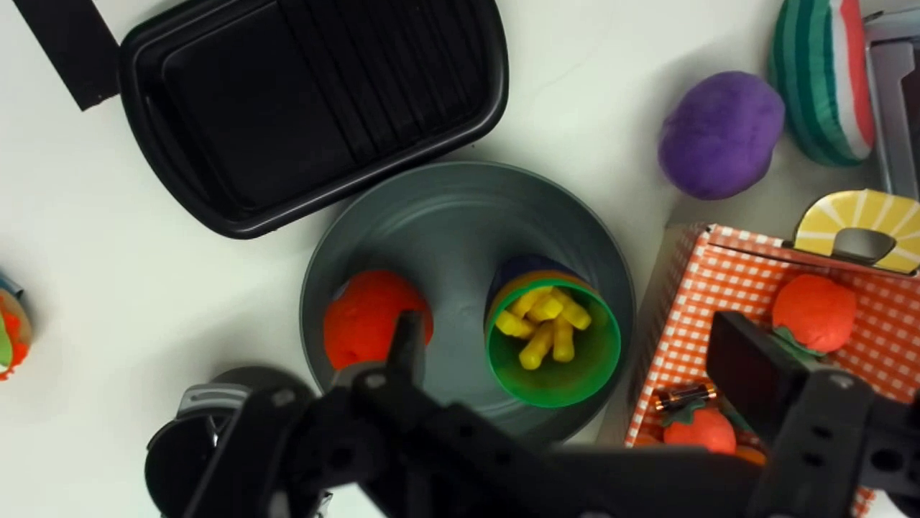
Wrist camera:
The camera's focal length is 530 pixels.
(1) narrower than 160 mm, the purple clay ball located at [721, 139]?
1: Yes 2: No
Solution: 1
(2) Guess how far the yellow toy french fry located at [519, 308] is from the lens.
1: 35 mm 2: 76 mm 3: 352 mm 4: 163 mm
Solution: 3
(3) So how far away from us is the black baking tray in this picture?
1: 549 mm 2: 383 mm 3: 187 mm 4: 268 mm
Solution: 2
